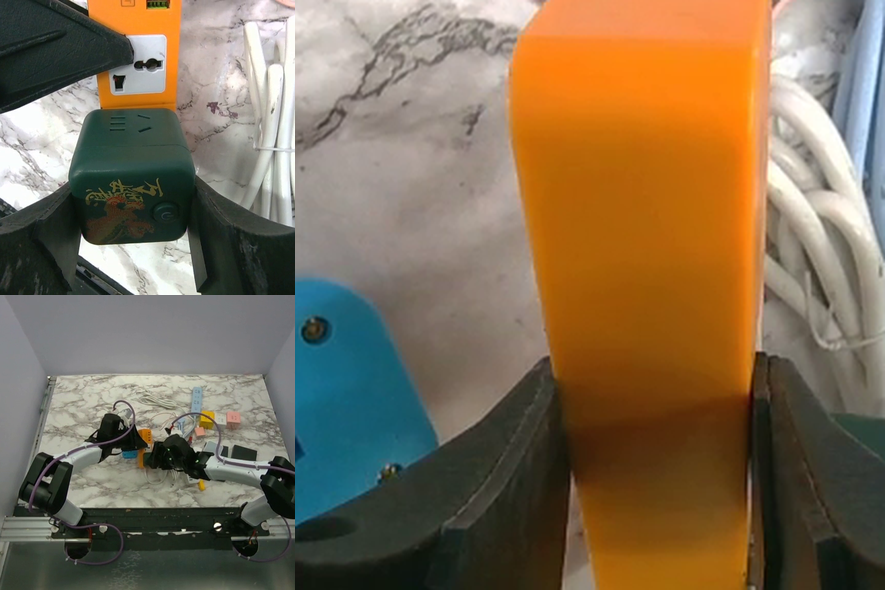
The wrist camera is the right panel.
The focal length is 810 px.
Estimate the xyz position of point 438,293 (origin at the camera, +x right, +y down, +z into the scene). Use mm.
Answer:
(-35, -1, 198)

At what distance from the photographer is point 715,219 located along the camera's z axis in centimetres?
10.4

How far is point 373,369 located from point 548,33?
9.7cm

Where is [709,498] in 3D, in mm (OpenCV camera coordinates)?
(21, 36, 140)

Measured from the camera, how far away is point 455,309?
20.1 centimetres

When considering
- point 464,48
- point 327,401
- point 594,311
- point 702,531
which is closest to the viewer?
point 594,311

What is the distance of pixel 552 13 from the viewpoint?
0.353ft

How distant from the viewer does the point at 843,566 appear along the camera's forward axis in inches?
2.07

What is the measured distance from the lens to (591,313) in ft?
0.384

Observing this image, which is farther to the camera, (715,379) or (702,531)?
(702,531)

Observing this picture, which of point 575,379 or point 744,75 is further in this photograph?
point 575,379

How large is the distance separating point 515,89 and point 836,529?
6.3cm

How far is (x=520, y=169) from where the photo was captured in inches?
4.11

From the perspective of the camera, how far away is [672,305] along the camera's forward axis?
0.375 ft

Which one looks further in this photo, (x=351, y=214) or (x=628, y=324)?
(x=351, y=214)

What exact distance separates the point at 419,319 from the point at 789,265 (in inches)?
4.13

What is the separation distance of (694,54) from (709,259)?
2.7 centimetres

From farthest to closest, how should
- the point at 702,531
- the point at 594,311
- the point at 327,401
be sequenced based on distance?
the point at 327,401, the point at 702,531, the point at 594,311

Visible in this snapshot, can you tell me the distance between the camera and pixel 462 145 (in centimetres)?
19.7

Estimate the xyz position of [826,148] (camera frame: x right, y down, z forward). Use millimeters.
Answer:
(65, -40, 215)

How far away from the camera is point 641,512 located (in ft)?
0.477

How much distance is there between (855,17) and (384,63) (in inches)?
6.29
